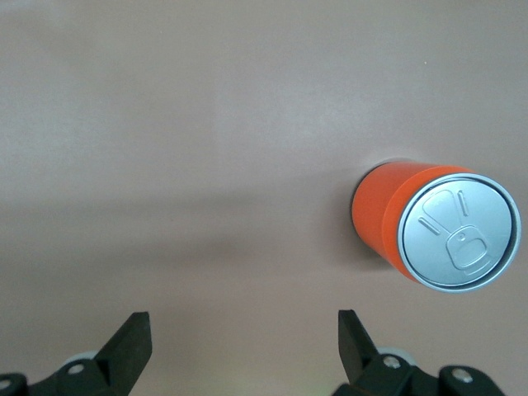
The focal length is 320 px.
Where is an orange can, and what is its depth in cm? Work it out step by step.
Pixel: (442, 222)
Opposite edges: (409, 277), (462, 167)
Size in the image = √((462 - 409)² + (277 - 167)²) = 122 px
Physical size ≈ 16.9 cm
Depth = focal length · physical size / size in the image = 320 · 16.9 / 122 = 44.3 cm
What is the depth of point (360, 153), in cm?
61.2
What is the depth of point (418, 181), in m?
0.446
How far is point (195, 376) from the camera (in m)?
0.692
